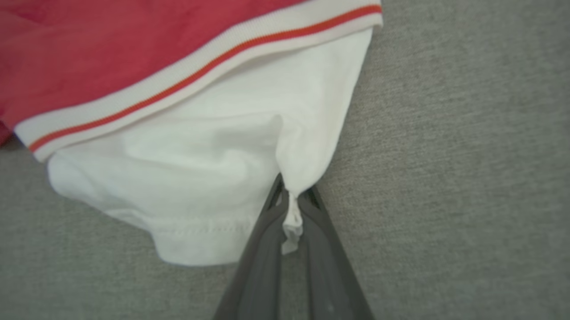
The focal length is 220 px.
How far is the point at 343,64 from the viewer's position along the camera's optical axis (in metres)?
0.092

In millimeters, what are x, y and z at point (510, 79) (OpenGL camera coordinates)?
(91, 32, -84)

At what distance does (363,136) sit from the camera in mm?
90

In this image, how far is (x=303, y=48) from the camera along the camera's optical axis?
0.097 metres

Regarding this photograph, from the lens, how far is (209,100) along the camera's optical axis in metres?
0.101

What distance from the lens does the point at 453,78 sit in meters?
0.088

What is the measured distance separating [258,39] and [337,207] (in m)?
0.080

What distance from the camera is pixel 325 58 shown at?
0.312 feet

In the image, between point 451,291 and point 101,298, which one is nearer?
point 451,291

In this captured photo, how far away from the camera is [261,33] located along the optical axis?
0.096m

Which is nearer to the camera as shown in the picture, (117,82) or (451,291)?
(451,291)

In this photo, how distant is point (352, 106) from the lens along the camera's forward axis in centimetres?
9.4

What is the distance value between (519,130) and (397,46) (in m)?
0.058

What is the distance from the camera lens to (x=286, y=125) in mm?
92

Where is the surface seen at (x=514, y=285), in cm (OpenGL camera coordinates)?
(7.9, -4.3, -7.1)

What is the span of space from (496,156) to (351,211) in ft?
0.189

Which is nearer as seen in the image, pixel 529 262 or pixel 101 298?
pixel 529 262

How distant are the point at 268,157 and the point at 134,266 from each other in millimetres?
79

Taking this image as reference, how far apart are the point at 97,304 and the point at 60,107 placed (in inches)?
3.84

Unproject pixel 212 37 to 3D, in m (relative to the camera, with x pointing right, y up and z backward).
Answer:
(-0.033, 0.056, -0.099)

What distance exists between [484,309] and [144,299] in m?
0.133
